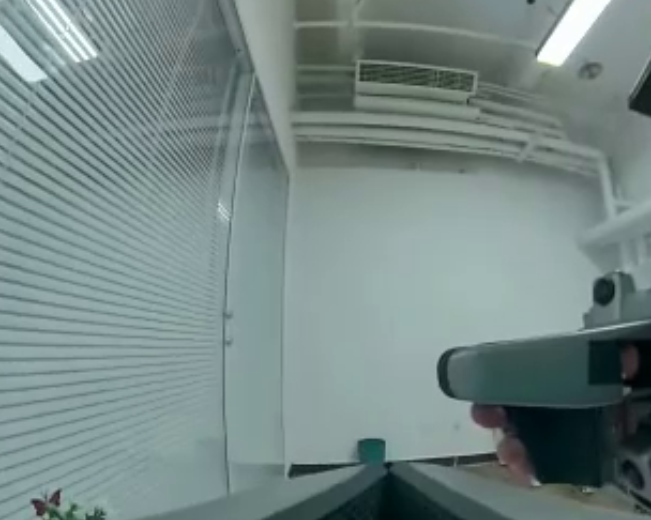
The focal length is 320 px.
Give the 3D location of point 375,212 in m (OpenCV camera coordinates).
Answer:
(0.423, -0.411, 2.758)

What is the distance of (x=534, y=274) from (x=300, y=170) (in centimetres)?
230.5

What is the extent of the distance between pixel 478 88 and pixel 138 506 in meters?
3.208

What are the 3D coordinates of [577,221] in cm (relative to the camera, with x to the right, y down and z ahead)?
(248.2, -47.6, 264.0)

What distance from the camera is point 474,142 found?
2507mm

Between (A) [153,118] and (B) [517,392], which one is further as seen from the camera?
(A) [153,118]

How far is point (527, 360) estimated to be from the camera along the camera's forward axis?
3.99 inches

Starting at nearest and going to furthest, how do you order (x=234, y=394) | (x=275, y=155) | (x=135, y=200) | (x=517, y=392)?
(x=517, y=392) → (x=135, y=200) → (x=234, y=394) → (x=275, y=155)

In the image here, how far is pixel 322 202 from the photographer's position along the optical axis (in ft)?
9.164

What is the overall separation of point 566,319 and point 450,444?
1559mm

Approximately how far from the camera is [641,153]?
6.940 ft

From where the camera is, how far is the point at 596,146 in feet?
8.221

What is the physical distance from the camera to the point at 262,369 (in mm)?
1743

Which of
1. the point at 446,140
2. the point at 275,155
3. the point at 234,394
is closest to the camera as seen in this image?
the point at 234,394

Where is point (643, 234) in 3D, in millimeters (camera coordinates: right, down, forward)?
(2772, -347, 2034)

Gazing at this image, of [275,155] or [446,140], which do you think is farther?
[446,140]

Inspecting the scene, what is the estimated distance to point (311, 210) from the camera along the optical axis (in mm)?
2766

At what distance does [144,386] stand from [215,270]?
1.791 feet

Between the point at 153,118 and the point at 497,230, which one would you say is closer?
the point at 153,118

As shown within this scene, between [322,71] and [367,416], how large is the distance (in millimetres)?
2848

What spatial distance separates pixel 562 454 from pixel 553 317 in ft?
9.824

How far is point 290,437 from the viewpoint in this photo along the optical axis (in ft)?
7.351

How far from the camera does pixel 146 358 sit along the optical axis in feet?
2.519
